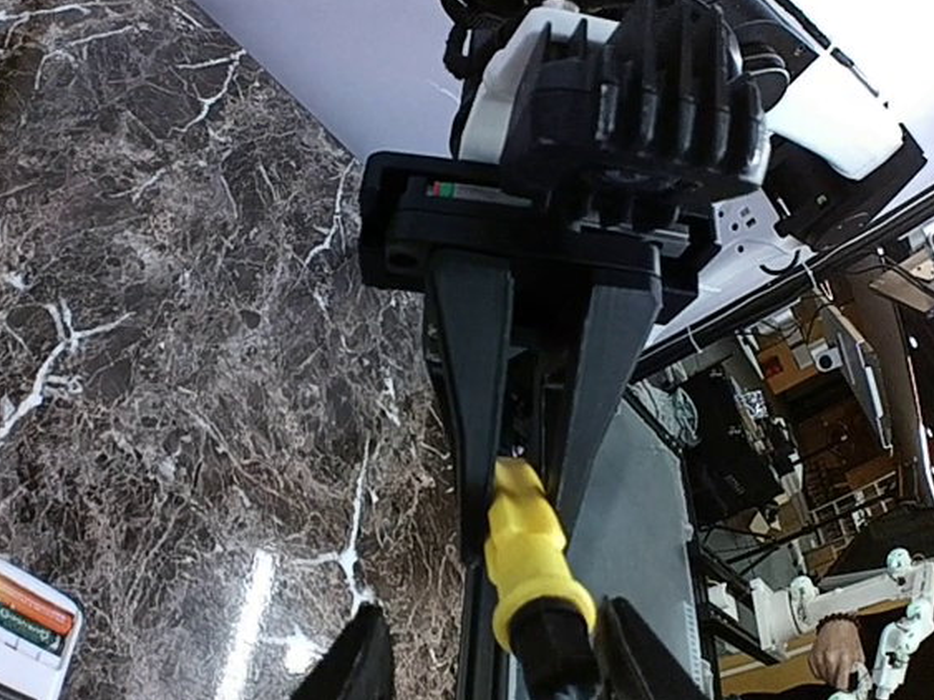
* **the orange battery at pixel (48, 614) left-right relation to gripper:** Left.
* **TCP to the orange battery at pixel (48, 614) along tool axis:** 4.4 cm.
